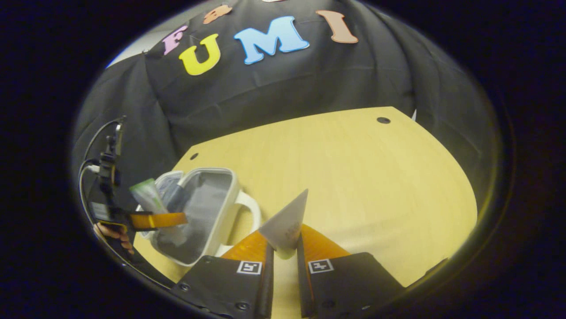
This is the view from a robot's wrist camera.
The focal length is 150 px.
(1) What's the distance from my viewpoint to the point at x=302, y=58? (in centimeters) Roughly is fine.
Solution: ~48 cm
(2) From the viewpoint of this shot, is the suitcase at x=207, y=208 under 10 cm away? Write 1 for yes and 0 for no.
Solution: 0
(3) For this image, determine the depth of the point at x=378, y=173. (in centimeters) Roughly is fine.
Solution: ~27 cm
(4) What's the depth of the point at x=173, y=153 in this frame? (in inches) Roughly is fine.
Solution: ~35 in
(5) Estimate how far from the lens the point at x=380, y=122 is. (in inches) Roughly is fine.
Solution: ~17 in
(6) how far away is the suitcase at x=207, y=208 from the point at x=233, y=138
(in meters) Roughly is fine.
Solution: ~0.40 m
